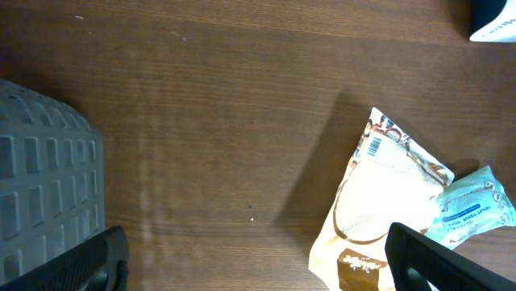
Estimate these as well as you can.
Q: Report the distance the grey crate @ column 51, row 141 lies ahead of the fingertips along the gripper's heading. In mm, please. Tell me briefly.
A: 122mm in the pointing direction.
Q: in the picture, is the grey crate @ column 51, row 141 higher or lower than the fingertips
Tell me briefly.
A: In the picture, the grey crate @ column 51, row 141 appears higher than the fingertips.
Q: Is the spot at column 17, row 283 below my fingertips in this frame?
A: Yes.
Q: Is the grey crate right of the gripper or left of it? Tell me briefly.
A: Going by the photo, left.
